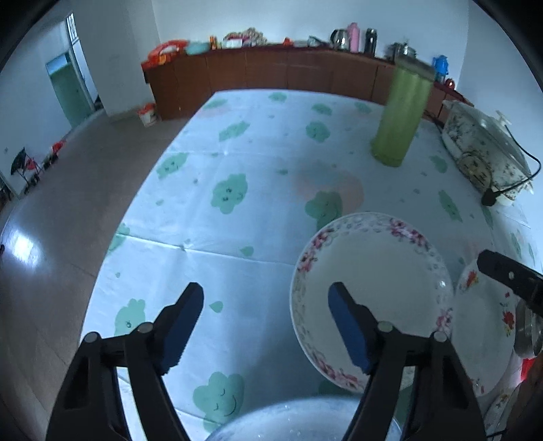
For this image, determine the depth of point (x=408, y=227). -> Its depth is about 18.6 centimeters.
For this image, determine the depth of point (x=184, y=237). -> Its depth is about 22.6 centimeters.
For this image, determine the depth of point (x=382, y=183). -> Its depth is about 25.9 centimeters.
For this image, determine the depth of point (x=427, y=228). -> Its depth is about 21.6 centimeters.
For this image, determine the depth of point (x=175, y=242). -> Its depth is about 22.3 centimeters.
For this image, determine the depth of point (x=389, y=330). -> Its depth is about 6.7 centimeters.
